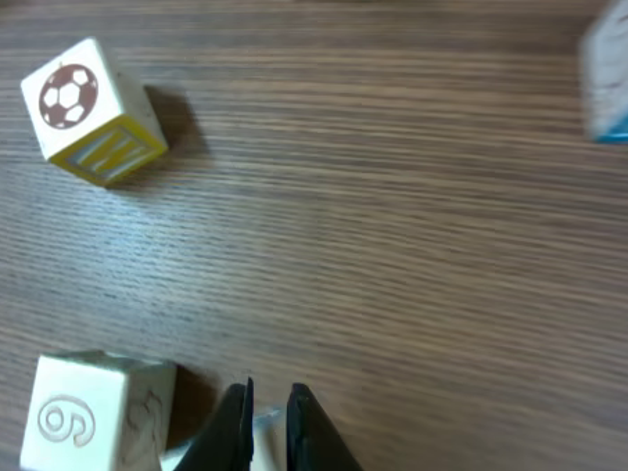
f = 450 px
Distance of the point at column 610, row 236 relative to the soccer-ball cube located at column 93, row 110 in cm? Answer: 14.9 centimetres
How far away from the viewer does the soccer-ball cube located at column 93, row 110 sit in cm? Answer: 12.7 centimetres
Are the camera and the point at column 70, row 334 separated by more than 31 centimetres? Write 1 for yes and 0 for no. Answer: 0
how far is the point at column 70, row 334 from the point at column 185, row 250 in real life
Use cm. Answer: 5.1 centimetres
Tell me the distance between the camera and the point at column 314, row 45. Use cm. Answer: 15.3 centimetres
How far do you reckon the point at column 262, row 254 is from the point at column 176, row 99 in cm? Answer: 6.6 centimetres
